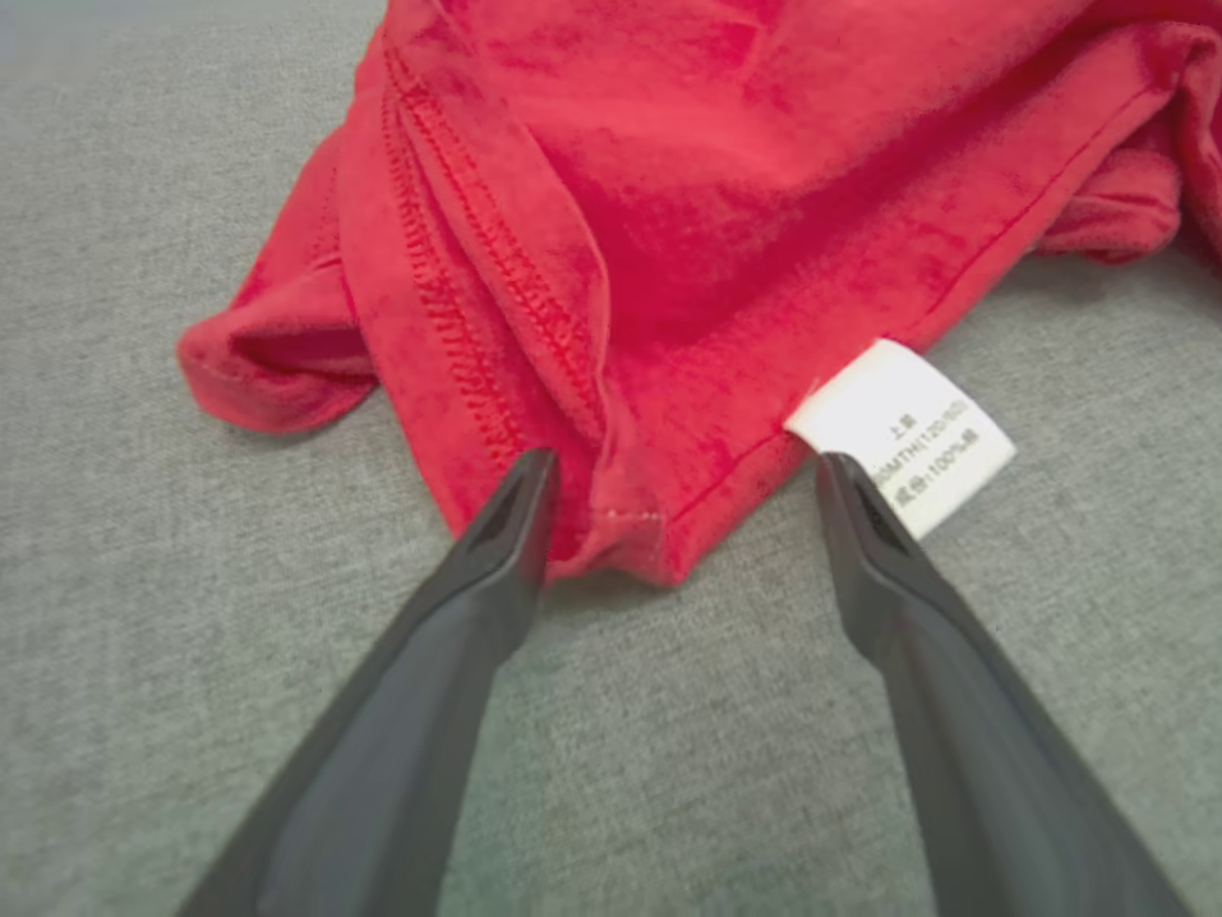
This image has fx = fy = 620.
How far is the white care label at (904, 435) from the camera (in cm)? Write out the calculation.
Physical size ≈ 3.0 cm
Edge pixels: (835, 376), (974, 495)
Size in the image = √((974 − 835)² + (495 − 376)²) = 183 px
Distance = focal length × physical size / size in the image = 620 × 3.0 / 183 = 10.2 cm
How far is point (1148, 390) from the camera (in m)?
0.140
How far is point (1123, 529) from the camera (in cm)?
12.1
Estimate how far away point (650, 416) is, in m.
0.116
